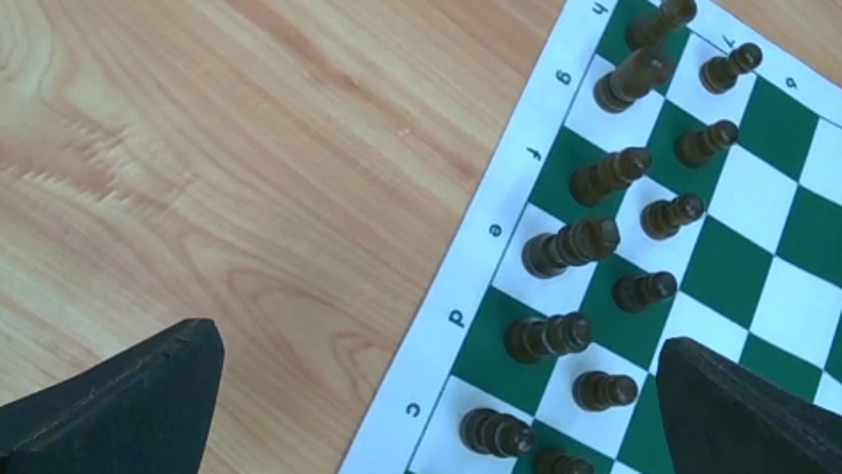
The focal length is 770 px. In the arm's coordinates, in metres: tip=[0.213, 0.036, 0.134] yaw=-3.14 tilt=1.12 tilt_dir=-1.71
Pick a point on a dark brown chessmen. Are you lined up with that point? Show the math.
Dark brown chessmen: at (600, 178)
Going straight down, the gripper lands at: (334, 384)
Offset right in the image ≈ 0.094 m
Offset up in the image ≈ 0.079 m
Image right, in the arm's axes = (cos(yaw), sin(yaw)) = (cos(-3.14), sin(-3.14)) = (-1.000, -0.002)
Image up, in the arm's axes = (-sin(yaw), cos(yaw)) = (0.002, -1.000)
Move = offset right × image right + offset up × image up = 0.094 × (-1.000, -0.002) + 0.079 × (0.002, -1.000) = (-0.094, -0.079) m
New position = tip + move = (0.213, 0.036) + (-0.094, -0.079) = (0.119, -0.043) m
Distance to move = √((-0.094)² + (-0.079)²) = 0.123 m
Lined up (within 0.02 m)? 0.123 ≥ 0.02, so no
